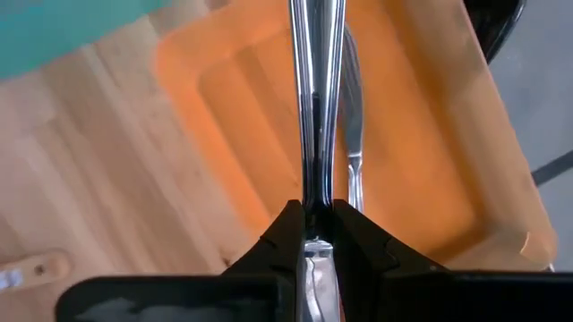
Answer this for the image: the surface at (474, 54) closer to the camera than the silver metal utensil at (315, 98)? no
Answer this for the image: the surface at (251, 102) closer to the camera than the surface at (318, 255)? no
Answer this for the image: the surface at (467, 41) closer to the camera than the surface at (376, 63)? yes
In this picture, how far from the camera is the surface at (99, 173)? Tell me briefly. Roughly 9.0 in from the viewpoint.
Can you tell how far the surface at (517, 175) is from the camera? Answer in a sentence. It's 9.0 in away.
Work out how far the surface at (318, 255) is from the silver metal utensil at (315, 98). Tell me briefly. Somewhere around 2.2 in.
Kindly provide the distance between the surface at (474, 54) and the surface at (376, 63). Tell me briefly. Around 2.8 in, point to point.
